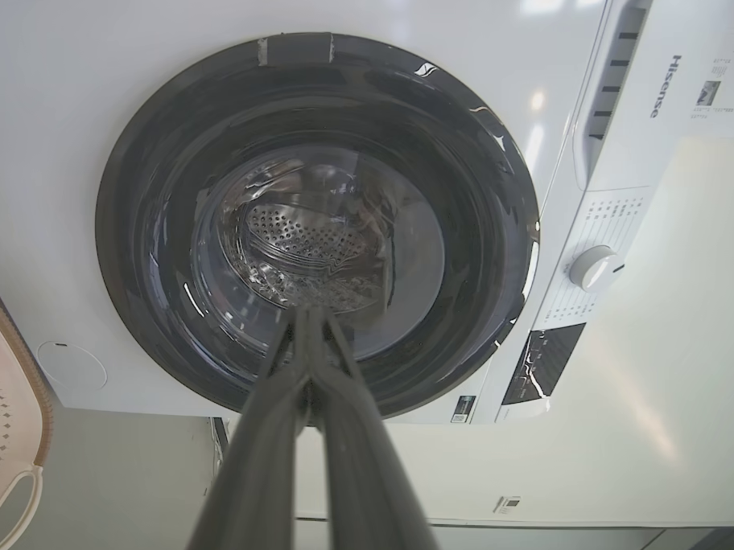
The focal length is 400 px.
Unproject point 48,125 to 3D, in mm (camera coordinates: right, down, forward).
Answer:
(-312, -147, 335)

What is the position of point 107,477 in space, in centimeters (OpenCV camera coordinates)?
(-49.6, 39.1, 69.4)

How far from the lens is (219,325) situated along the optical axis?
47.6 cm

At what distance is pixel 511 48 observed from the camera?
350 mm

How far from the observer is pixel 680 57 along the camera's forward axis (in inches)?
14.96

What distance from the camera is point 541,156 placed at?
16.13 inches

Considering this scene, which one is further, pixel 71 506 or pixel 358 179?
pixel 71 506

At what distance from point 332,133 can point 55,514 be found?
712 millimetres

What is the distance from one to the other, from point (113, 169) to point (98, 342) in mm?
277

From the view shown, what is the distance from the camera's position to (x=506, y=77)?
362 millimetres

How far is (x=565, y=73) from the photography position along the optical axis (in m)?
0.368

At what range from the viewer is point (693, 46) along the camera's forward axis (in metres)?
0.377

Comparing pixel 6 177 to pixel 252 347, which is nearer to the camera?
pixel 6 177

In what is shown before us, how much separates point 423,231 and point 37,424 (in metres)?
0.473

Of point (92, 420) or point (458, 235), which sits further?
point (92, 420)

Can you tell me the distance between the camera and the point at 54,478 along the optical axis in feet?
1.788

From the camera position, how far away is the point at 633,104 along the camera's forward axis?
39.7 centimetres

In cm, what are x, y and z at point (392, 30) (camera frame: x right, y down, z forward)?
(2.1, -20.7, 32.7)

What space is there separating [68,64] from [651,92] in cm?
54.4

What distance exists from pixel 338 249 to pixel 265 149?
16.3 cm

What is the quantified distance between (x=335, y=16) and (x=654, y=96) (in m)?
0.313
